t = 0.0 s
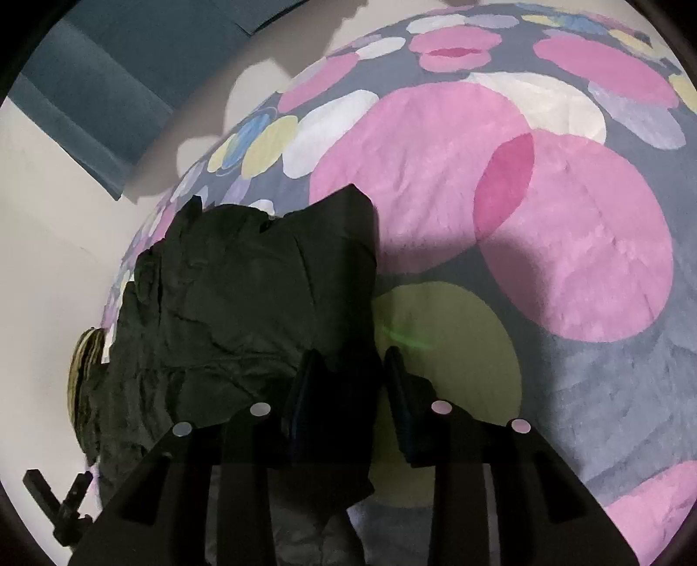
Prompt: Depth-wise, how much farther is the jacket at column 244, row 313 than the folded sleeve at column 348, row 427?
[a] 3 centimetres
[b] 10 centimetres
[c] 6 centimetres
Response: c

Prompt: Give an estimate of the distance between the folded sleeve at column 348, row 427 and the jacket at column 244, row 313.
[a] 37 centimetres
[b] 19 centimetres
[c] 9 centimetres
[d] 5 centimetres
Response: c

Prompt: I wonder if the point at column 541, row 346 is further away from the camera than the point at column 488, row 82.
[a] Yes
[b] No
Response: b

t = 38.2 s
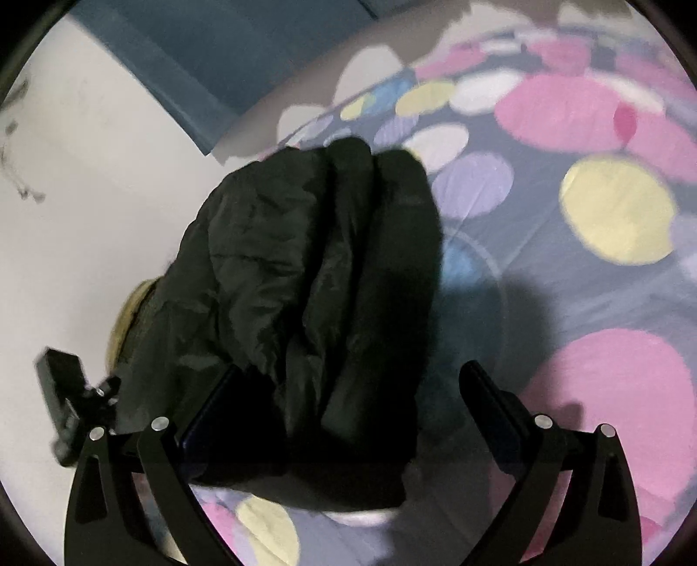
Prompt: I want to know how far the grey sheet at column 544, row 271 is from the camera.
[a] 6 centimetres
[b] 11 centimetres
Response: b

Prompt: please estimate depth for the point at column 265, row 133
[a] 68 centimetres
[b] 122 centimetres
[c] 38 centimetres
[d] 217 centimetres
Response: a

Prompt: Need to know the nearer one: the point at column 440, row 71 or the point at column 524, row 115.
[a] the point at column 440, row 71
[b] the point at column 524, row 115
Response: b

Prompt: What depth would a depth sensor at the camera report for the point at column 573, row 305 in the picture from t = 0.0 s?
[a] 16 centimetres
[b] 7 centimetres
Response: b

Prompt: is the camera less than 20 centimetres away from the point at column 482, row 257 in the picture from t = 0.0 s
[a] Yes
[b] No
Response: a

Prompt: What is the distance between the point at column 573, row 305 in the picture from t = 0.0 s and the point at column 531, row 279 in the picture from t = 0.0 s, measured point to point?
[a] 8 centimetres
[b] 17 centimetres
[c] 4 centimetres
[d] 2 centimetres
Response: d

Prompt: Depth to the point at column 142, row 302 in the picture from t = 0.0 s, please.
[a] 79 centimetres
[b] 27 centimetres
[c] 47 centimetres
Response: b

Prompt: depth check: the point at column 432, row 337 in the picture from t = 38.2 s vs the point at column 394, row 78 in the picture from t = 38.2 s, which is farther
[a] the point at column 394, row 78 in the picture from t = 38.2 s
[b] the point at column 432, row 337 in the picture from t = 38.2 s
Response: a

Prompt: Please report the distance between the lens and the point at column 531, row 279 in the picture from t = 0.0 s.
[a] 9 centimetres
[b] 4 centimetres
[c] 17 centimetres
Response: a

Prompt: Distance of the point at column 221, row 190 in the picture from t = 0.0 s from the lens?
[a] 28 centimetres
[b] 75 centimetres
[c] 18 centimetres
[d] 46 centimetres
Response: a

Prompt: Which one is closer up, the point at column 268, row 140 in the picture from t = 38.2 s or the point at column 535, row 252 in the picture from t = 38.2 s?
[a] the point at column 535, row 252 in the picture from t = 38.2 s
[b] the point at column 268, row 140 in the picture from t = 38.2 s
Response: a

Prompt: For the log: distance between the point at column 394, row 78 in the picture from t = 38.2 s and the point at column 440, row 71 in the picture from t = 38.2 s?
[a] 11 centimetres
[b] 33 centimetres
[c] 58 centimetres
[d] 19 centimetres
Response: a

